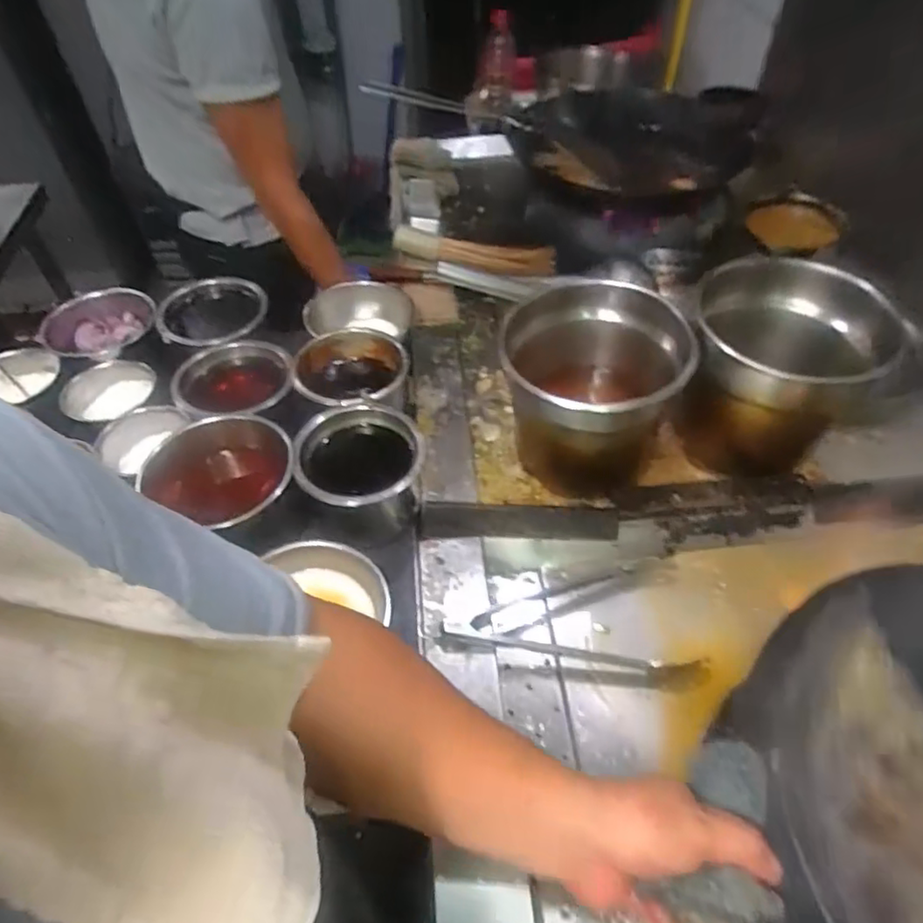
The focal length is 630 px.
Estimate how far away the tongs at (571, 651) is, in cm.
70.0
